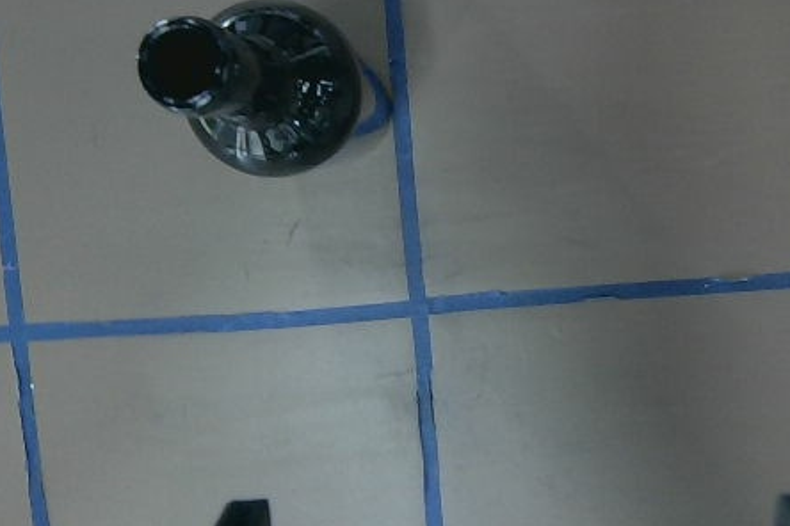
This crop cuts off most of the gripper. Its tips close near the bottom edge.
Question: Up or down, going by the wrist camera, to point the end effector at the bottle @ [264, 77]?
Answer: up

Question: How far left or right of the fingertips is the bottle @ [264, 77], in centimeters?
Answer: left: 7.4

Question: By how much should the gripper move forward to bring its tips level with the bottle @ [264, 77], in centimeters? Number only.
Answer: 11.7

